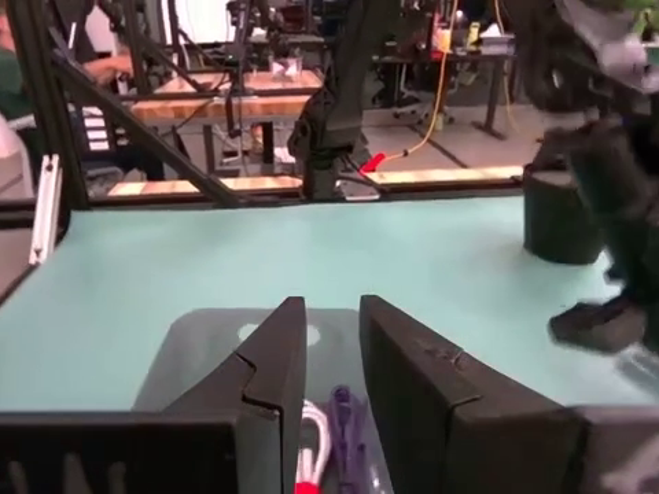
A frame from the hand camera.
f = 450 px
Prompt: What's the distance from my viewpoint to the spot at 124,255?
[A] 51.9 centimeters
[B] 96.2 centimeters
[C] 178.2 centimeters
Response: A

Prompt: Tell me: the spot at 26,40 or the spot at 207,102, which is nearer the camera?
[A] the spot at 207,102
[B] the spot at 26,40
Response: B

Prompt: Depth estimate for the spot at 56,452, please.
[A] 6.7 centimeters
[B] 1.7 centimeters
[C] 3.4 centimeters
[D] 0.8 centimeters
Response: C

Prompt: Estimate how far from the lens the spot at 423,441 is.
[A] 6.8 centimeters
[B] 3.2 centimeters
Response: A

